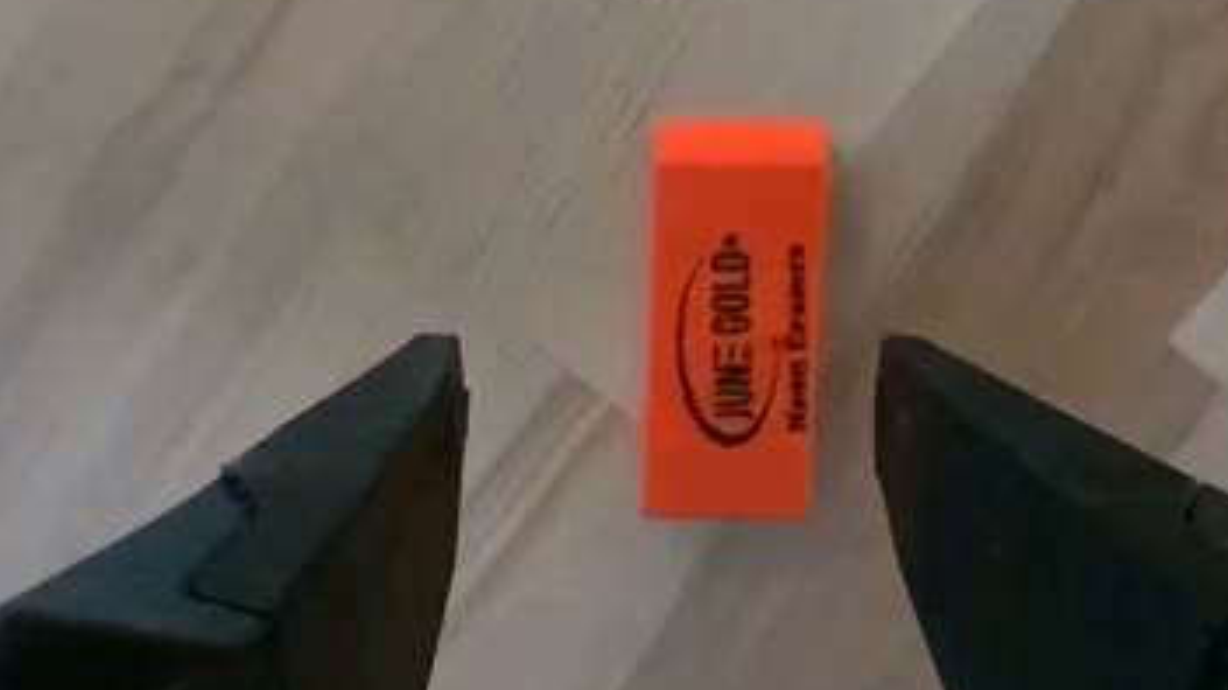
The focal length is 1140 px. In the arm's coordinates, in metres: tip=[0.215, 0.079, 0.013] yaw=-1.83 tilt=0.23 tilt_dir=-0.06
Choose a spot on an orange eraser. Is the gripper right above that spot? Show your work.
Orange eraser: at (739, 369)
Going straight down, the gripper lands at: (687, 350)
Offset right in the picture ≈ 0.006 m
Offset up in the picture ≈ -0.002 m
Picture right, in the arm's axes = (cos(yaw), sin(yaw)) = (cos(-1.83), sin(-1.83)) = (-0.256, -0.967)
Picture up, in the arm's axes = (-sin(yaw), cos(yaw)) = (0.967, -0.256)
Move = offset right × picture right + offset up × picture up = 0.006 × (-0.256, -0.967) + (-0.002) × (0.967, -0.256) = (-0.003, -0.005) m
New position = tip + move = (0.215, 0.079) + (-0.003, -0.005) = (0.212, 0.074) m
Length of the move = √((-0.003)² + (-0.005)²) = 0.006 m
Lined up (within 0.02 m)? 0.006 < 0.02, so yes
